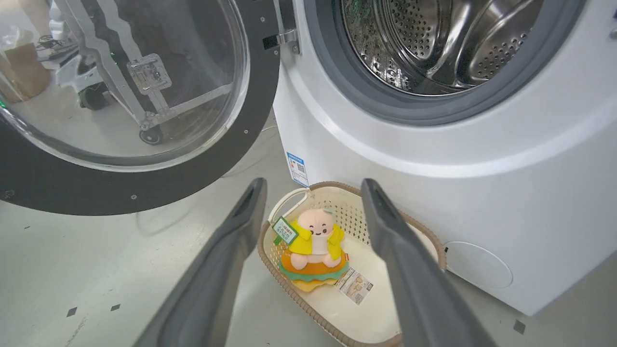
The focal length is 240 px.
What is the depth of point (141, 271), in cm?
60.8
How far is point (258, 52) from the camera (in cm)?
40.9
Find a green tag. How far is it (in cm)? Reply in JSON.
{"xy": [288, 234], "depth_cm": 45.8}
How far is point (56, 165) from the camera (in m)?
0.28
